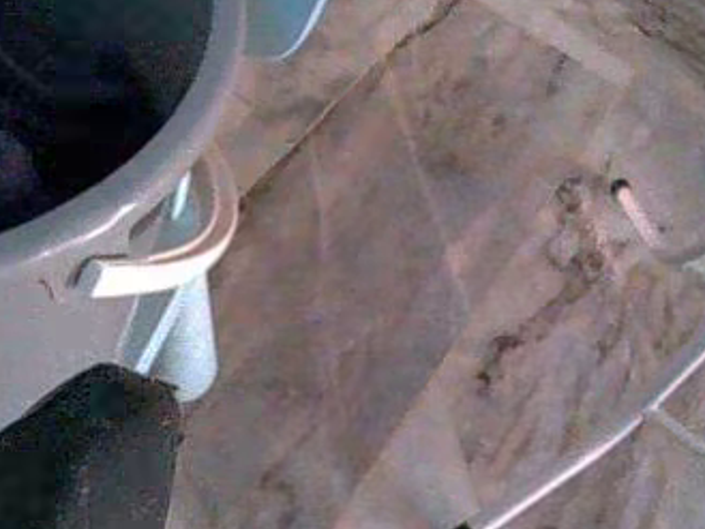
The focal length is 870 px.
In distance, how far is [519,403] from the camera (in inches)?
38.60

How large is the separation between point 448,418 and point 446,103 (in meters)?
0.456

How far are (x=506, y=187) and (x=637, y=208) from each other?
0.191 m

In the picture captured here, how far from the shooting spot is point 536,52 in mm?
1298

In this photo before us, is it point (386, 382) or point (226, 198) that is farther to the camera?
point (386, 382)

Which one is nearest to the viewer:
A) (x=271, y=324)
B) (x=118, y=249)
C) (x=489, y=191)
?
(x=118, y=249)

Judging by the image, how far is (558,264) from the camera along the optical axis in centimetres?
110.2

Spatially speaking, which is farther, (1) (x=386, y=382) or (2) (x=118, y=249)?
(1) (x=386, y=382)

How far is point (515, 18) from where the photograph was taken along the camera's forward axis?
132.3 centimetres

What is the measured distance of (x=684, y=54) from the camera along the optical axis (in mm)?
1395

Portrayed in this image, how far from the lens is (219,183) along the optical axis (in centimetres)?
41.7

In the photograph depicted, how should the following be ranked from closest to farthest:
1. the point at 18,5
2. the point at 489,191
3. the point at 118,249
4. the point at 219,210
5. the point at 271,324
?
the point at 118,249 → the point at 219,210 → the point at 18,5 → the point at 271,324 → the point at 489,191

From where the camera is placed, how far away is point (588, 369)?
3.384ft

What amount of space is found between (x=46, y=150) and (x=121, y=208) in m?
0.120

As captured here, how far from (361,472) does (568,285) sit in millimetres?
380

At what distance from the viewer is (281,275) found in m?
0.982

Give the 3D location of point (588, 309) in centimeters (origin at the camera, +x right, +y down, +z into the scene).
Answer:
(29.6, 5.6, 107.8)

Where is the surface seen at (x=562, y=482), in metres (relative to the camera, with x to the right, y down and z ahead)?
(0.214, 0.222, 0.862)

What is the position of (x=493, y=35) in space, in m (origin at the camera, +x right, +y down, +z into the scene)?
(0.207, -0.332, 1.291)

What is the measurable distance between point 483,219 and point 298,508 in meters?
0.447

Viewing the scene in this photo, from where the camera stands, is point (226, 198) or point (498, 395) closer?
point (226, 198)

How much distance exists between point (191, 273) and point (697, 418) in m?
0.857

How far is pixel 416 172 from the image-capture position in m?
1.113
